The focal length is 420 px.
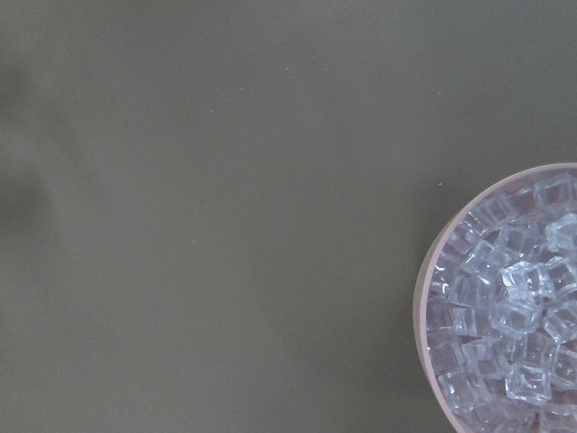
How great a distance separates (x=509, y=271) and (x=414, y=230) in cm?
8.4

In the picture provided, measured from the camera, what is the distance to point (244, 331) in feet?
1.09

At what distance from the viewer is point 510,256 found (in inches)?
11.00

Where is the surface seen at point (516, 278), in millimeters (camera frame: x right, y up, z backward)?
(152, -40, -280)

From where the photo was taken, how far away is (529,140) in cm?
35.6

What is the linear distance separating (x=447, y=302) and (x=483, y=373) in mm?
53

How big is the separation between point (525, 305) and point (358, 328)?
0.12 meters

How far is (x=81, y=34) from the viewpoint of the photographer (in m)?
0.35

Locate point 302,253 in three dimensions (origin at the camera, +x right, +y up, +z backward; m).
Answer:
(0.011, -0.028, -0.341)

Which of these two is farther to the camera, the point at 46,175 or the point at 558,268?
the point at 46,175

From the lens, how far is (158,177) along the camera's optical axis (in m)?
0.34

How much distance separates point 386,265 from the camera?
34.2 centimetres

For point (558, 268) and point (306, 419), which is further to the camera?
point (306, 419)

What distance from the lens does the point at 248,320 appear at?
334mm

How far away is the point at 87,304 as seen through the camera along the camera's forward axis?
0.33m

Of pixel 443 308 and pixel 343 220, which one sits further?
pixel 343 220

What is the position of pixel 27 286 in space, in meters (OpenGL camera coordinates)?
(-0.207, -0.053, -0.331)

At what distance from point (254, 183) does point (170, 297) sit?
113 millimetres

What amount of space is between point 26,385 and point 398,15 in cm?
42.9

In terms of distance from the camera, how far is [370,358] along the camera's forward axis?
0.33m

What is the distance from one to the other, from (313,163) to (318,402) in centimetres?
19.1
